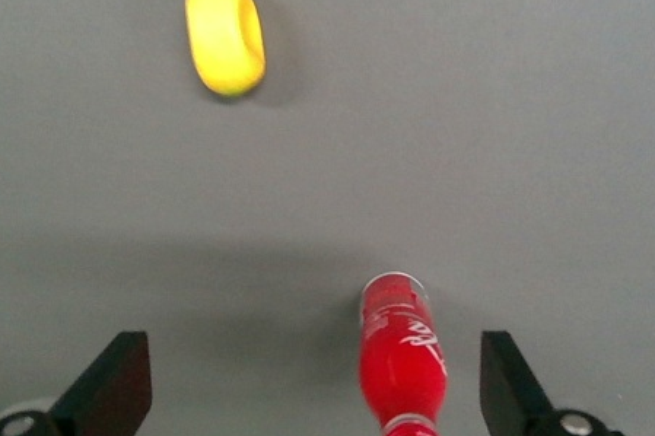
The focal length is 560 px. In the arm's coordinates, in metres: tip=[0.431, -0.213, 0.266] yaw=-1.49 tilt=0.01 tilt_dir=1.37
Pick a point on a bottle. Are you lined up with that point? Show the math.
Bottle: at (403, 374)
Spot straight below the gripper: (337, 176)
Offset right in the image ≈ 0.036 m
Offset up in the image ≈ -0.080 m
Image right, in the arm's axes = (cos(yaw), sin(yaw)) = (cos(-1.49), sin(-1.49)) = (0.081, -0.997)
Image up, in the arm's axes = (-sin(yaw), cos(yaw)) = (0.997, 0.081)
Move = offset right × image right + offset up × image up = 0.036 × (0.081, -0.997) + (-0.080) × (0.997, 0.081) = (-0.077, -0.042) m
New position = tip + move = (0.431, -0.213) + (-0.077, -0.042) = (0.354, -0.255) m
Length of the move = √((-0.077)² + (-0.042)²) = 0.088 m
Lined up (within 0.02 m)? 0.088 ≥ 0.02, so no
